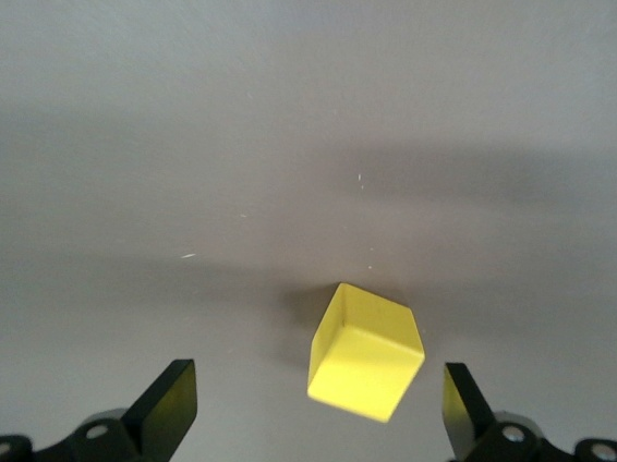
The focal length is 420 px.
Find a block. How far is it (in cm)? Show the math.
Position in the image: (366, 353)
Endpoints: (343, 409), (389, 298)
Size in the image = sqrt((389 - 343)^2 + (409 - 298)^2) = 120 px
Real size: about 6.9 cm
Depth = focal length * real size / size in the image = 420 * 6.9 / 120 = 24.1 cm
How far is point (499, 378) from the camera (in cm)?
28.7
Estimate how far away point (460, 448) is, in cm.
12.5
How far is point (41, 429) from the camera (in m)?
0.289
